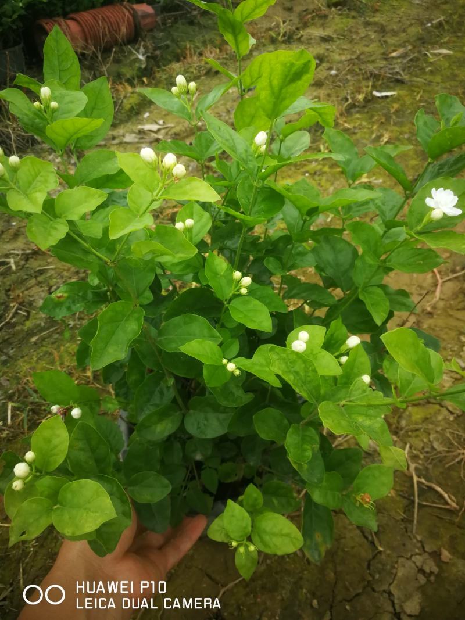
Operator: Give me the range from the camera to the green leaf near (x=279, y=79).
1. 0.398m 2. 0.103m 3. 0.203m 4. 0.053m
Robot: 1
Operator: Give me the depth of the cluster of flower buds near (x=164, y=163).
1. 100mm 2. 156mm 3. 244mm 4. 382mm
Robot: 4
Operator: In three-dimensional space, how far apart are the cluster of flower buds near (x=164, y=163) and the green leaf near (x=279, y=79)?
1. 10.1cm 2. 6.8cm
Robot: 1
